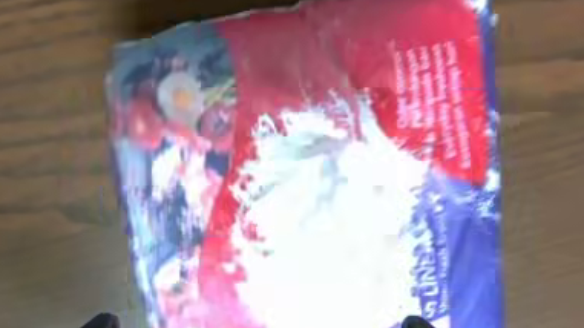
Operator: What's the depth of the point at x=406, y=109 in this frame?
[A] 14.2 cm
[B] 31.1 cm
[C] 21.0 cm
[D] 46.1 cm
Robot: A
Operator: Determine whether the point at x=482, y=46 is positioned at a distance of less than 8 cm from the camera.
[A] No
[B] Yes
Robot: A
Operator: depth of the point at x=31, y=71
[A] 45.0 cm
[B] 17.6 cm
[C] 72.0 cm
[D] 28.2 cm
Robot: B
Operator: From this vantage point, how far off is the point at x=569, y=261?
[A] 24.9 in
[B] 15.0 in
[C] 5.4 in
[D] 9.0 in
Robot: D
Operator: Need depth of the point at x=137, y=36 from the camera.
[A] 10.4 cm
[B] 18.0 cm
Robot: B
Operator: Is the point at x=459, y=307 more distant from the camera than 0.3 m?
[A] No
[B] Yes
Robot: A
